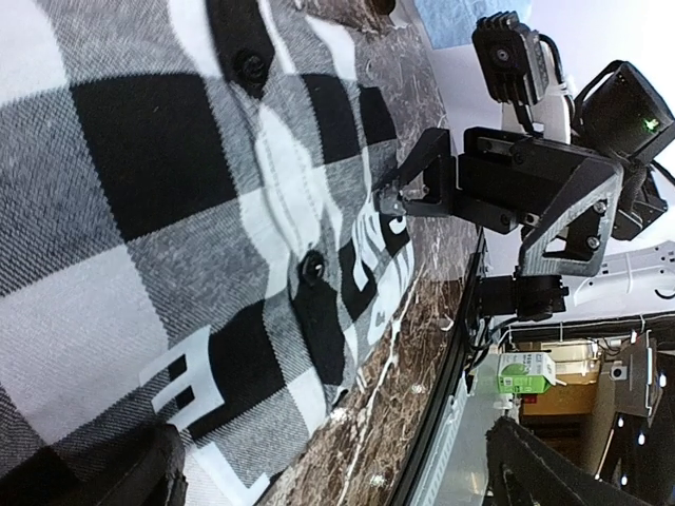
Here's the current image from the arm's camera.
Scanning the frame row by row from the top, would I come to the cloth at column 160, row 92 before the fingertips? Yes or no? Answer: Yes.
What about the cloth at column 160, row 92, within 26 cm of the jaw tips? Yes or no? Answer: Yes.
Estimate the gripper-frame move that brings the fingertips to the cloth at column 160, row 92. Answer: 4.7 cm left, 9.3 cm up, 2.9 cm forward.
